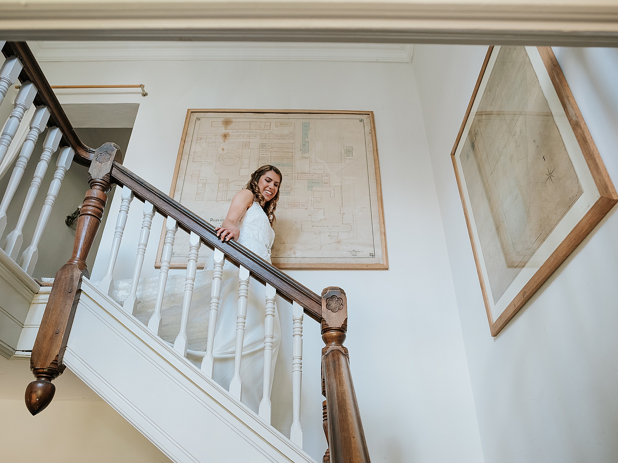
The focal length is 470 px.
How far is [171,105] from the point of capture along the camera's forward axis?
4.09 meters

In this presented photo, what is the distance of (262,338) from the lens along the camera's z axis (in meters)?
2.24

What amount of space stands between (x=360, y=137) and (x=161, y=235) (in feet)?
5.77

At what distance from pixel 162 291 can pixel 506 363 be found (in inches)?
66.4

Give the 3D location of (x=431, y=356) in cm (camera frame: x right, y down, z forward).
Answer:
(78, 80, 295)

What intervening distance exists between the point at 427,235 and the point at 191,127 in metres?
2.12

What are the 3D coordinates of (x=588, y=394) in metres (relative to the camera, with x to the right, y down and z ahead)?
(0.97, 0.57, 1.60)

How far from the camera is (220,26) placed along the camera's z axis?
70 cm

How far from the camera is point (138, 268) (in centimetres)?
203

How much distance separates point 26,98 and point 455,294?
2.69 meters

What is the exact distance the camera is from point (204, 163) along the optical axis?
12.2 feet

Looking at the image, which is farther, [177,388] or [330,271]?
[330,271]

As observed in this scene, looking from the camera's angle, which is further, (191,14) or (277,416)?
(277,416)

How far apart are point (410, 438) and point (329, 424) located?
1.57 meters

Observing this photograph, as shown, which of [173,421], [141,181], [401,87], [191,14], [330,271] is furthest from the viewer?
[401,87]

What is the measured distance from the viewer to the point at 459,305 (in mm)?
3092

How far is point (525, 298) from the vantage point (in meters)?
2.04

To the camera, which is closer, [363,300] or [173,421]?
[173,421]

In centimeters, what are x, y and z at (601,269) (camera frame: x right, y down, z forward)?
(98, 13, 154)

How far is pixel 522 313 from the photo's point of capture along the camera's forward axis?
83.8 inches

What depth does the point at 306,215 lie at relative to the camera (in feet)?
11.5

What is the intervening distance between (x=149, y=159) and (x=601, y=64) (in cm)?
317

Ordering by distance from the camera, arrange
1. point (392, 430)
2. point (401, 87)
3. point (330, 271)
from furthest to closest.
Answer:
1. point (401, 87)
2. point (330, 271)
3. point (392, 430)
